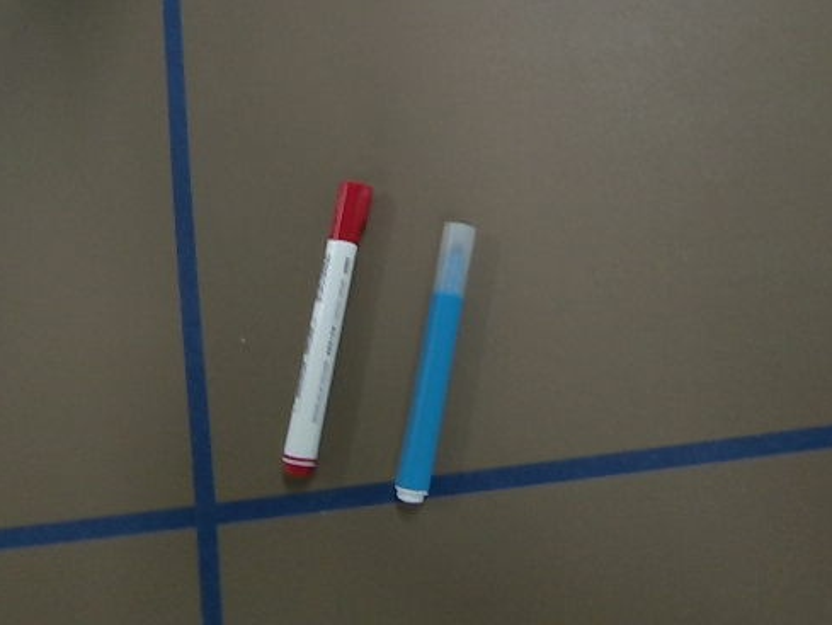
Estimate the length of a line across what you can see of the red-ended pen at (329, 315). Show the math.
Physical size ≈ 14.5 cm
Edge pixels: (296, 475), (357, 183)
Size in the image = sqrt((357 - 296)^2 + (475 - 183)^2) = 298 px
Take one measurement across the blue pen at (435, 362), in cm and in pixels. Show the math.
Physical size ≈ 13.5 cm
Edge pixels: (409, 503), (461, 223)
Size in the image = sqrt((461 - 409)^2 + (503 - 223)^2) = 285 px
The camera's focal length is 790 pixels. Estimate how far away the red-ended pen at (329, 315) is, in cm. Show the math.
Depth = focal length * physical size / size in the image = 790 * 14.5 / 298 = 38.4 cm
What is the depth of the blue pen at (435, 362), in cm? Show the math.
Depth = focal length * physical size / size in the image = 790 * 13.5 / 285 = 37.4 cm
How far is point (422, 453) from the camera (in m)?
0.367
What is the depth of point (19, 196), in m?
0.426
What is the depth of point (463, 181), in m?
0.405
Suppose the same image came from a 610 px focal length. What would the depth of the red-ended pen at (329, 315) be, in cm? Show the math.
Depth = focal length * physical size / size in the image = 610 * 14.5 / 298 = 29.7 cm
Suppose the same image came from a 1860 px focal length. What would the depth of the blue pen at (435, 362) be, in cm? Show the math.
Depth = focal length * physical size / size in the image = 1860 * 13.5 / 285 = 88.1 cm
